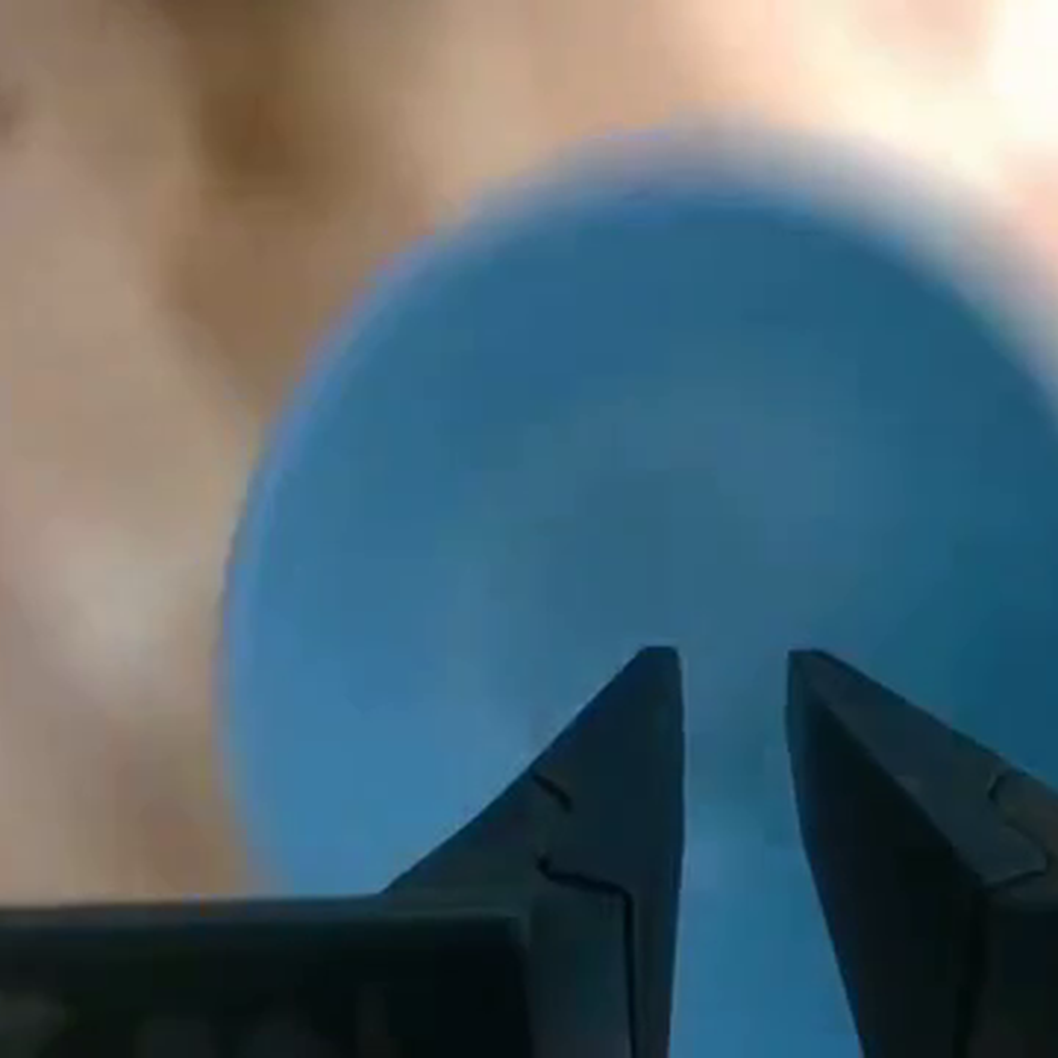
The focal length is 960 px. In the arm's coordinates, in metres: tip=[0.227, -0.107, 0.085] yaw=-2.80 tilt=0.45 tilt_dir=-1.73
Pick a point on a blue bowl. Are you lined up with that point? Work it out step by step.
Blue bowl: at (648, 498)
Where the gripper would land: (615, 630)
Gap right in the image ≈ 0.007 m
Gap up in the image ≈ 0.027 m
Image right, in the arm's axes = (cos(yaw), sin(yaw)) = (cos(-2.80), sin(-2.80)) = (-0.942, -0.335)
Image up, in the arm's axes = (-sin(yaw), cos(yaw)) = (0.335, -0.942)
Move = gap right × image right + gap up × image up = 0.007 × (-0.942, -0.335) + 0.027 × (0.335, -0.942) = (0.002, -0.028) m
New position = tip + move = (0.227, -0.107) + (0.002, -0.028) = (0.229, -0.135) m
Length of the move = √(0.002² + (-0.028)²) = 0.028 m
Lined up (within 0.02 m)? 0.028 ≥ 0.02, so no
